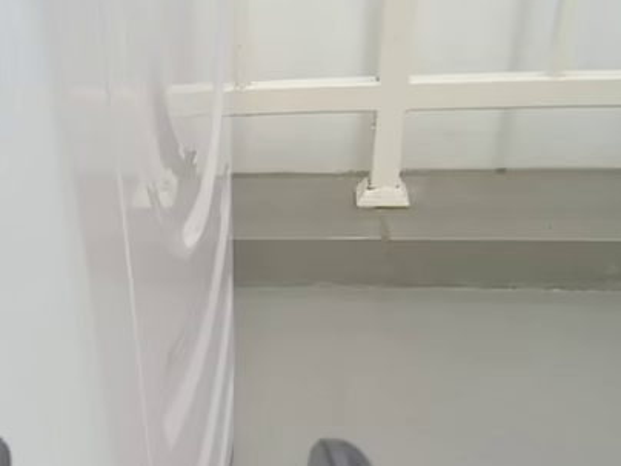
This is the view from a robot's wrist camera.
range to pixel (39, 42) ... 21 centimetres.
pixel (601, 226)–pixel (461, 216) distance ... 18 centimetres.
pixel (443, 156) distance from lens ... 135 centimetres.
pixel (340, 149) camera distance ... 130 centimetres.
